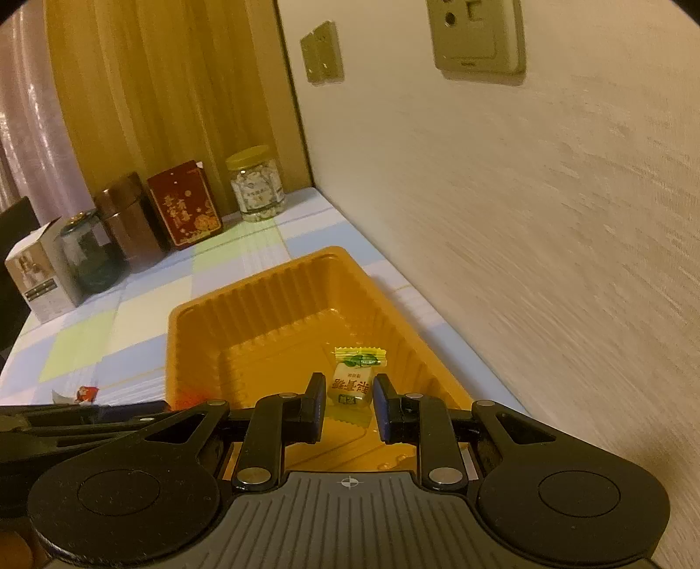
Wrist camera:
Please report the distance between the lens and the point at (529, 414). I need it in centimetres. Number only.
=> 24.1
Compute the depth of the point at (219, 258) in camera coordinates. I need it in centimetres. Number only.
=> 55.0
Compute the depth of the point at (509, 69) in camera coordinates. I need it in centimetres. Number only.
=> 13.5
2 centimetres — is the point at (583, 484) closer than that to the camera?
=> nope
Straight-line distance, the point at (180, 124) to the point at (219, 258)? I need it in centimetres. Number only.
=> 31.5
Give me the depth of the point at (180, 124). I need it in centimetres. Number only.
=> 54.1
